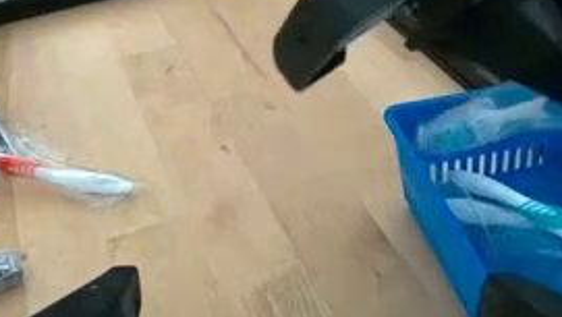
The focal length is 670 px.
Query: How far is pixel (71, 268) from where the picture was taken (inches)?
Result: 13.9 inches
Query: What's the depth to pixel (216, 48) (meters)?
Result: 0.527 meters
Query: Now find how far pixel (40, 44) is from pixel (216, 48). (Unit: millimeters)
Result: 152 millimeters
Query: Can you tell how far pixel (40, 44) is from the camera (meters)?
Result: 0.550 meters
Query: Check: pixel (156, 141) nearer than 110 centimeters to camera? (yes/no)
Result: yes
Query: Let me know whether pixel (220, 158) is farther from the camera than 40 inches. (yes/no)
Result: no
